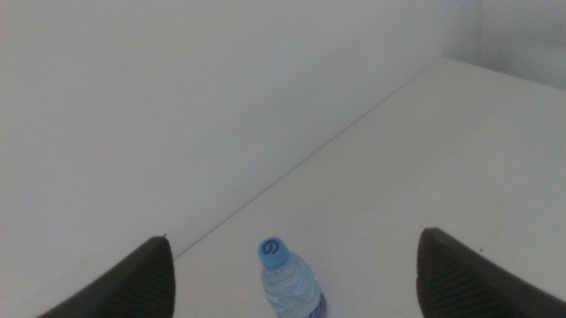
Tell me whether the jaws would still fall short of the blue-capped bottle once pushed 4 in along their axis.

yes

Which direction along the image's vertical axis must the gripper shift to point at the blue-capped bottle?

down

